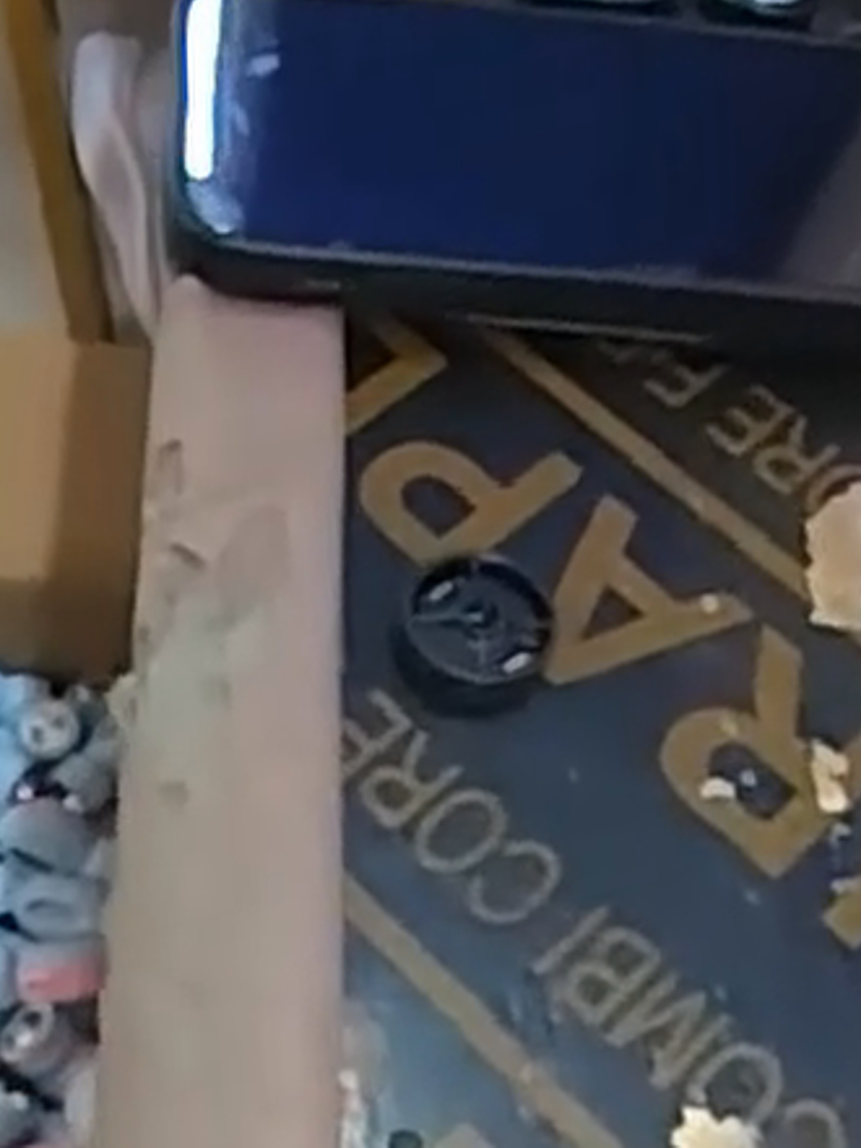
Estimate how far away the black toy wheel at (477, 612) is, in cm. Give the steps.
Opposite edges: (401, 622), (553, 622)
Real size ≈ 2.5 cm
Apparent size = 553 − 401 = 152 px
Focal length ≈ 1980 px
Depth = focal length × real size / apparent size = 1980 × 2.5 / 152 = 32.6 cm
